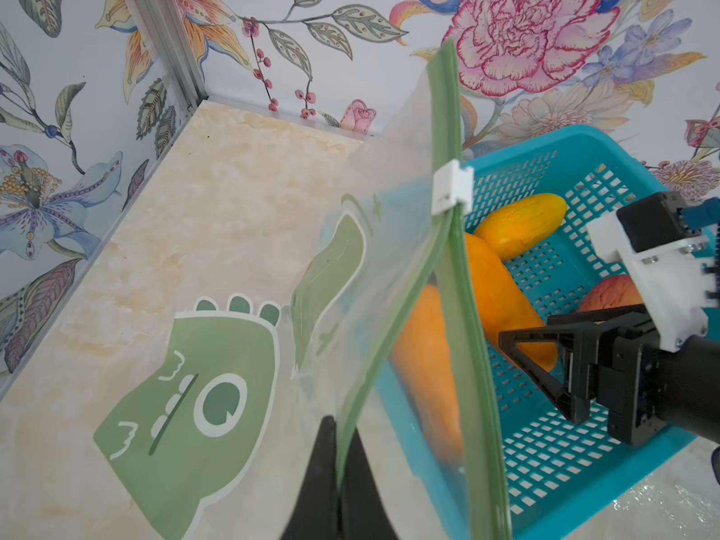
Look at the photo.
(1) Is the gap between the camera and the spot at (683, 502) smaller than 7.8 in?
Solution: No
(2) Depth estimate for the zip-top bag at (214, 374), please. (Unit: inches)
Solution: 11.8 in
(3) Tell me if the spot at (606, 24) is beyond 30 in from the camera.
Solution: No
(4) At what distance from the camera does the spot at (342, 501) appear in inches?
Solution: 2.6 in
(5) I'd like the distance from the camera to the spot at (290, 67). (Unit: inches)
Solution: 16.4 in
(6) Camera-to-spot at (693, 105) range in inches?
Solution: 14.3 in
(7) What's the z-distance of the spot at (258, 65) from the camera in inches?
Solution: 16.8 in
